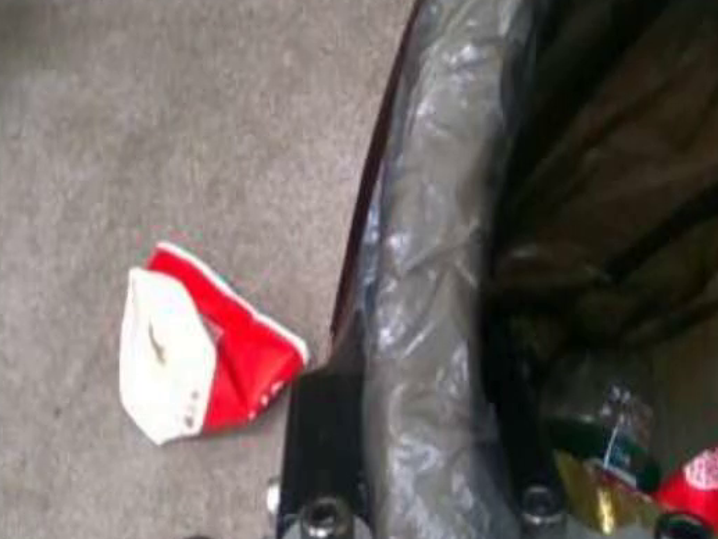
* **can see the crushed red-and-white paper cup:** Yes.
